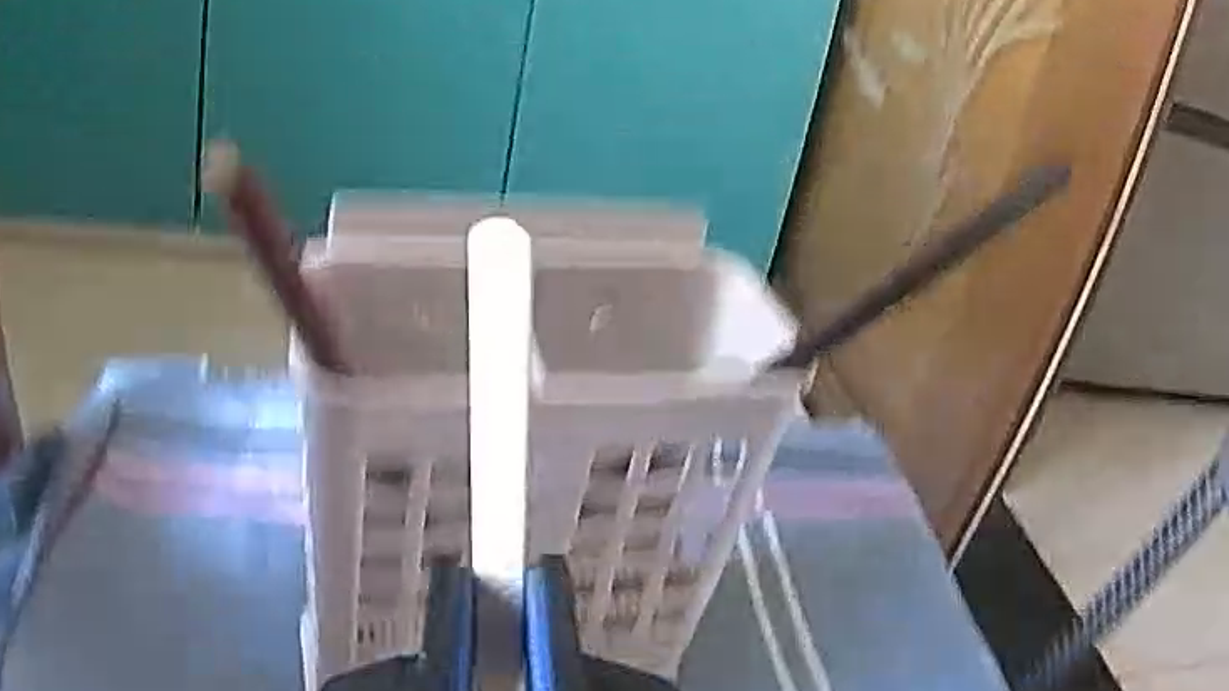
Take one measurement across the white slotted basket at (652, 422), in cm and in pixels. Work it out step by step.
Physical size ≈ 13.7 cm
Edge pixels: (304, 445), (786, 426)
Apparent size = sqrt((786 - 304)^2 + (445 - 426)^2) = 482 px
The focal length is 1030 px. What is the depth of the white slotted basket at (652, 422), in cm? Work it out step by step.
Distance from the camera = focal length * physical size / apparent size = 1030 * 13.7 / 482 = 29.3 cm
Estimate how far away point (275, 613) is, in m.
0.38
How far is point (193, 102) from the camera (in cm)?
133.7
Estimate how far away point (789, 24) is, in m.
1.36
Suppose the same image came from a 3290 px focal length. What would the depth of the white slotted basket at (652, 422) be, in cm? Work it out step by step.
Distance from the camera = focal length * physical size / apparent size = 3290 * 13.7 / 482 = 93.5 cm
